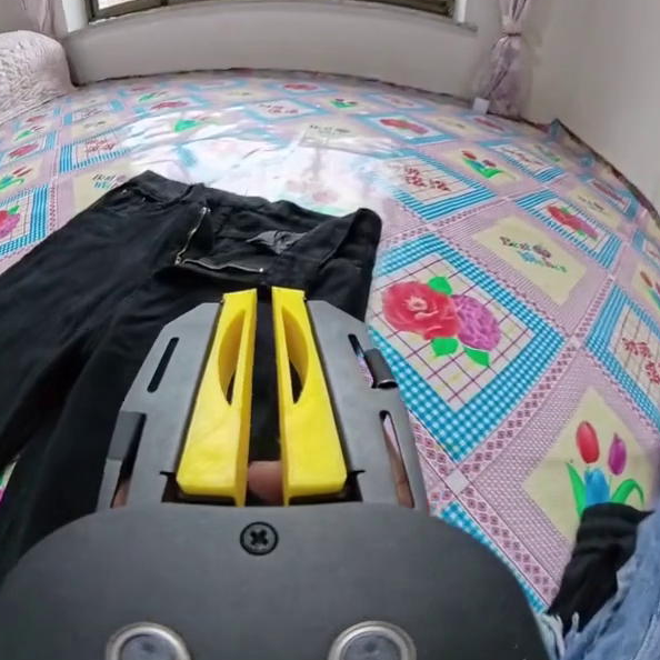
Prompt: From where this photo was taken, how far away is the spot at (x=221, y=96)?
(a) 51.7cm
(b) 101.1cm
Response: b

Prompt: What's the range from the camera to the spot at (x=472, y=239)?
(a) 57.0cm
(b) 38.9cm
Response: a

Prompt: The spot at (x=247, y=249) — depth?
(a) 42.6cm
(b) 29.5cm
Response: a

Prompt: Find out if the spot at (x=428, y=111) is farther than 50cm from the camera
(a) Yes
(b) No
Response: a

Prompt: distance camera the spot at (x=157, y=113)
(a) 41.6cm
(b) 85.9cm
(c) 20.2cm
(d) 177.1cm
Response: b

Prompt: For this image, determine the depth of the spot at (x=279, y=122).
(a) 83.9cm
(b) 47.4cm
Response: a

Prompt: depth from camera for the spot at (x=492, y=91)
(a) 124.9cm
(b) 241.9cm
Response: a

